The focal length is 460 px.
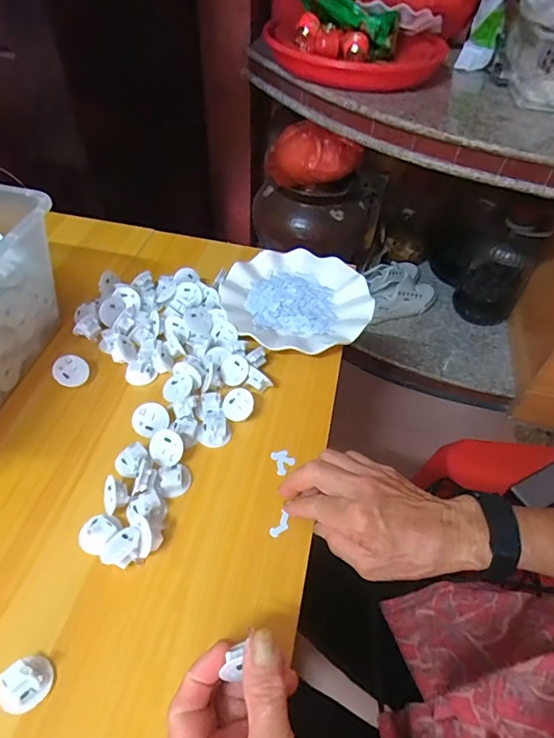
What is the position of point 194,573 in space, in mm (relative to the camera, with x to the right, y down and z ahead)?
(-65, 163, 358)

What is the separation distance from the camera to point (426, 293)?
1.28 m

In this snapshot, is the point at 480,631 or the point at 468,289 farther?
the point at 468,289

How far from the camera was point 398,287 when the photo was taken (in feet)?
4.12

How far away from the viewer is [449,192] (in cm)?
120.8

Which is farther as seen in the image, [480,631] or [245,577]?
[480,631]

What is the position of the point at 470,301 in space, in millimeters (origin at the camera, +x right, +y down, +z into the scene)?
(534, -182, 1260)

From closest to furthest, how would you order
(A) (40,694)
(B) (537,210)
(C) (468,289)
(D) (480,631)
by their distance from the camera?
(A) (40,694), (D) (480,631), (B) (537,210), (C) (468,289)

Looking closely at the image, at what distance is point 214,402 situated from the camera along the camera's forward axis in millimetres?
462

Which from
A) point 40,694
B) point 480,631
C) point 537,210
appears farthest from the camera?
point 537,210

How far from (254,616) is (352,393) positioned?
879 mm

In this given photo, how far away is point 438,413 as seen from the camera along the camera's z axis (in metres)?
1.16

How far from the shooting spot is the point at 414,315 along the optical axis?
1257 millimetres

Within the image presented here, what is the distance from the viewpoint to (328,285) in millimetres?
609

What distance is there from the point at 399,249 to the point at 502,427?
0.61m

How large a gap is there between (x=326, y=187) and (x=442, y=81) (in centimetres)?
31.2

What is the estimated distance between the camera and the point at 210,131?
1.18 m

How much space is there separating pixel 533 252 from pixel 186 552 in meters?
1.09

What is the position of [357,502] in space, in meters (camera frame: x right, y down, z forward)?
(0.059, 0.098, 0.326)

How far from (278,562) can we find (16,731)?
20.0cm

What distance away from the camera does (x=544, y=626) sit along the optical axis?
1.205ft

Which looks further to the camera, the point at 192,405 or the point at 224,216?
the point at 224,216

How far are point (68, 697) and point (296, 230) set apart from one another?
1.03 metres
